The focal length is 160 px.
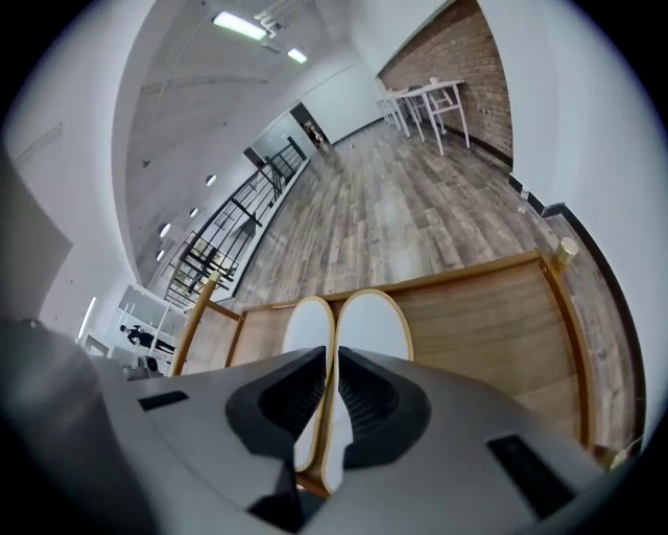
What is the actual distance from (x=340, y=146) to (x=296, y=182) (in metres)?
1.803

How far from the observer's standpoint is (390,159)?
1.919 metres

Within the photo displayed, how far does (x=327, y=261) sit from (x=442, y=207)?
3.514 feet

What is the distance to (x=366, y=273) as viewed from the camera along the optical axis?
112.4 cm

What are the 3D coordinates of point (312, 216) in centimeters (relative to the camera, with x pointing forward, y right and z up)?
(220.2, -28.5, 80.2)

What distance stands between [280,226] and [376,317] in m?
2.935

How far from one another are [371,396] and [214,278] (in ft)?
1.516

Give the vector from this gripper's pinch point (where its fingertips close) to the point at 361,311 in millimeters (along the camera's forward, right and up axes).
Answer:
(119, 50, -5)

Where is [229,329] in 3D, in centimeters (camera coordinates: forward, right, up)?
(186.0, -140.2, -77.9)

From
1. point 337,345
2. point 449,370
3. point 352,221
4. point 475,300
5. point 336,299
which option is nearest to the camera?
point 449,370

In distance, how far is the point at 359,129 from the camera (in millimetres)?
4193

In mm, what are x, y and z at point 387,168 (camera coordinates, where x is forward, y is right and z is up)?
(1804, 731, 1366)

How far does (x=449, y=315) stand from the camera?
0.544 ft

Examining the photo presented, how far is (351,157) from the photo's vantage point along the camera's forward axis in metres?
2.913

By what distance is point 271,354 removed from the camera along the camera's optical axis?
0.286 meters

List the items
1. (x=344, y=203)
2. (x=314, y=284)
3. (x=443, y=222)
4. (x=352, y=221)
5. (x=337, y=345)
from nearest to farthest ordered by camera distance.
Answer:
1. (x=337, y=345)
2. (x=443, y=222)
3. (x=314, y=284)
4. (x=352, y=221)
5. (x=344, y=203)

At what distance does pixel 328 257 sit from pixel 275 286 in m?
0.734

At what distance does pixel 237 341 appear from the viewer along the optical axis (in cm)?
37.8

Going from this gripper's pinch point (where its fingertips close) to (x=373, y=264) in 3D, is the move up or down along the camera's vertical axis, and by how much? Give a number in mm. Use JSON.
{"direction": "up", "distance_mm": 107}

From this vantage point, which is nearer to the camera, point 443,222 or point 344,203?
point 443,222

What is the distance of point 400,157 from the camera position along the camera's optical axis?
71.45 inches

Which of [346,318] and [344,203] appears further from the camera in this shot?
[344,203]

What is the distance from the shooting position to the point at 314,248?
170.2cm

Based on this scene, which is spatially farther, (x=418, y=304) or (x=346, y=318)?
(x=346, y=318)

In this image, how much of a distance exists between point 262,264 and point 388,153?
264.6 centimetres

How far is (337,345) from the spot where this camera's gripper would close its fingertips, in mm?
129

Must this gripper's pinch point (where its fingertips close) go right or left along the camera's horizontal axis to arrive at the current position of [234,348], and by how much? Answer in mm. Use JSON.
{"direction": "left", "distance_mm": 258}
